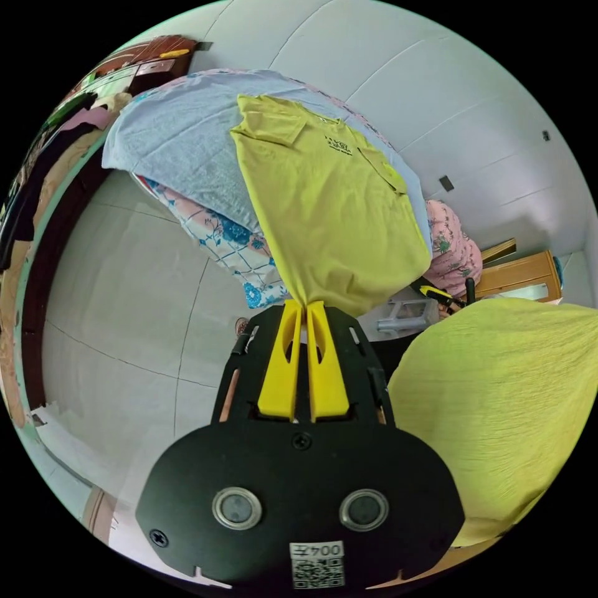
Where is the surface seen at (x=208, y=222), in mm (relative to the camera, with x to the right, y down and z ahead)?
(-185, -162, 300)

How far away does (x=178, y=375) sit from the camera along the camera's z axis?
3.554 ft

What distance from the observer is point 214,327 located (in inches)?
49.16

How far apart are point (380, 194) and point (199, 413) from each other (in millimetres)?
1875

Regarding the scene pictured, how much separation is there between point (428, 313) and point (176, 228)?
98.61 inches

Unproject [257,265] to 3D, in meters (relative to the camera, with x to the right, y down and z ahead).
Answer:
(-0.094, -0.084, 0.366)

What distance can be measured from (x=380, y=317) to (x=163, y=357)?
2.33 meters

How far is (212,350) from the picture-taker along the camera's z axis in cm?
122.2

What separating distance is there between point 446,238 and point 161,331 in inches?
110.81

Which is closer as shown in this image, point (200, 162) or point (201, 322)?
point (200, 162)

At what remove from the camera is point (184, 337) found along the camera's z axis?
3.719 ft

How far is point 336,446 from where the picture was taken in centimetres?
4.5

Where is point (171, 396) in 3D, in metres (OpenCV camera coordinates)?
(-1.020, 0.726, 1.040)

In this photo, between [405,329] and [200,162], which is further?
[405,329]

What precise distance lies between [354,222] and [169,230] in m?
1.43

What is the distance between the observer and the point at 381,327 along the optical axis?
2.01 meters

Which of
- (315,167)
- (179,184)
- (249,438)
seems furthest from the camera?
(315,167)

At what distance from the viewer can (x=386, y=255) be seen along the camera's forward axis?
536 mm

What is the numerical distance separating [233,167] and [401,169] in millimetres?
1225

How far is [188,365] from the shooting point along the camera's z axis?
1129 millimetres

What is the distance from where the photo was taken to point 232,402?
0.06 m

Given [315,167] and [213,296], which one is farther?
[213,296]

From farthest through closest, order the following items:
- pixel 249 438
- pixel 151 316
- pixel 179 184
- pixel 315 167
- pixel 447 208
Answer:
pixel 447 208, pixel 151 316, pixel 315 167, pixel 179 184, pixel 249 438
